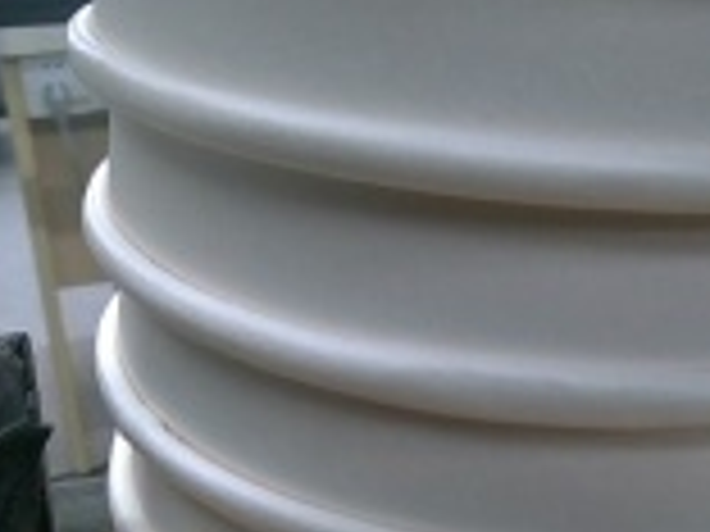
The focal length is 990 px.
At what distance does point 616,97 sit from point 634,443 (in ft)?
0.065

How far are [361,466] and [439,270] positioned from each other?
0.044ft

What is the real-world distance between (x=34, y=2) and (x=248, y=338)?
3.448ft

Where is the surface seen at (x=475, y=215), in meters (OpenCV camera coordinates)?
(0.006, -0.003, 0.051)

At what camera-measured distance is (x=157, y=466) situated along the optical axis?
0.066 metres

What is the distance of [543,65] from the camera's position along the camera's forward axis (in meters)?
0.047

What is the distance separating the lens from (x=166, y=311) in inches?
2.38

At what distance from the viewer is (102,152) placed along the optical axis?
1471mm

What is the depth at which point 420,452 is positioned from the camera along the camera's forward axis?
5.6 cm

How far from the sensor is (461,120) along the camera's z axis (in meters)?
0.049

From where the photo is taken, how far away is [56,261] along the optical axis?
4.972 feet

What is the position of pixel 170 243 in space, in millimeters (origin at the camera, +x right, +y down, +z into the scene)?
(-11, -1, 61)

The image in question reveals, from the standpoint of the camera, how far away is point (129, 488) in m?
0.076

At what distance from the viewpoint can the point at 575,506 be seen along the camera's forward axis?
0.182ft

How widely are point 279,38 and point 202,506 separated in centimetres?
3.2

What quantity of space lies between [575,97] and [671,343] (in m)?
0.015

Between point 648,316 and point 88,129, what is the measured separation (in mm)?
1469

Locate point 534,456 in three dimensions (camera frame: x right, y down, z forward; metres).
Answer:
(0.010, 0.011, 0.055)
